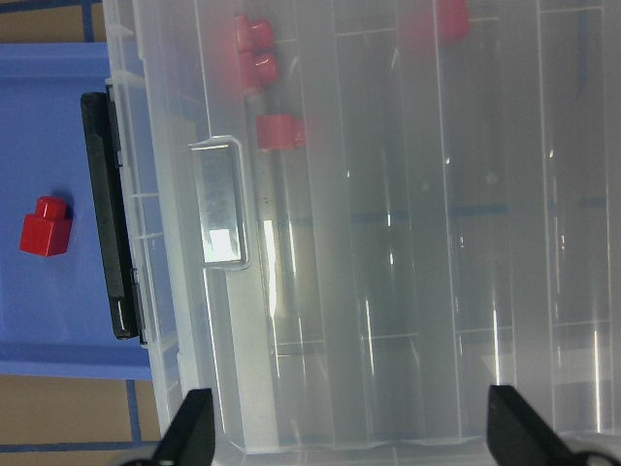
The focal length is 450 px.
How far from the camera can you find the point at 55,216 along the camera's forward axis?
45.2 centimetres

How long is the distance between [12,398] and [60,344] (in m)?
0.090

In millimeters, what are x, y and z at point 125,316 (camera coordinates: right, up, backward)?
(-135, -59, -325)

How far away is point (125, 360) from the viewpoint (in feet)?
1.546

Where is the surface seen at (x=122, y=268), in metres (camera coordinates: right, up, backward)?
(-0.136, -0.024, -0.323)

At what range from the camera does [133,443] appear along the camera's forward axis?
499 millimetres

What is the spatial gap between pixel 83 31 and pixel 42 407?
40.5 cm

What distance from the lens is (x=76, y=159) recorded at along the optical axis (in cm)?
46.4

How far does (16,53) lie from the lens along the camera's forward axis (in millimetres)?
440

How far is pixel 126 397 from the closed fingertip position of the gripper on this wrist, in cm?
41.4

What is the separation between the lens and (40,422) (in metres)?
0.502

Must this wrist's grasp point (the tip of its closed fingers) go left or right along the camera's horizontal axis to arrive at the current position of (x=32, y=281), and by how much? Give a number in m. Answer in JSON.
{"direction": "left", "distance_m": 0.313}

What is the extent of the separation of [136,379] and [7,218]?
0.715ft

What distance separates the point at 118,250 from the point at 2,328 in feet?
0.911

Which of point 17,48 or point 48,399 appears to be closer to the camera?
point 17,48

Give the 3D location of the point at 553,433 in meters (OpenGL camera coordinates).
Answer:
(0.062, -0.051, -0.115)

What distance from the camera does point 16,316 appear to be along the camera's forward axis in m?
0.486

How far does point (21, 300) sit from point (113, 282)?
237mm

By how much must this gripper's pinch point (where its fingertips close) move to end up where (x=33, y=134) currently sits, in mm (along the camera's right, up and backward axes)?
(-301, 161, -303)

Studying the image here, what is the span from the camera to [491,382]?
11.14 inches

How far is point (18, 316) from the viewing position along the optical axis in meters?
0.486

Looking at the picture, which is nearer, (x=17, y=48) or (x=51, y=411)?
(x=17, y=48)

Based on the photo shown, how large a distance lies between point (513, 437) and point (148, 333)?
24.2 centimetres

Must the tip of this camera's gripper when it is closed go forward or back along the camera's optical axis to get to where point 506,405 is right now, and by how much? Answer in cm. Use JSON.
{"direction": "back", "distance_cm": 2.9}
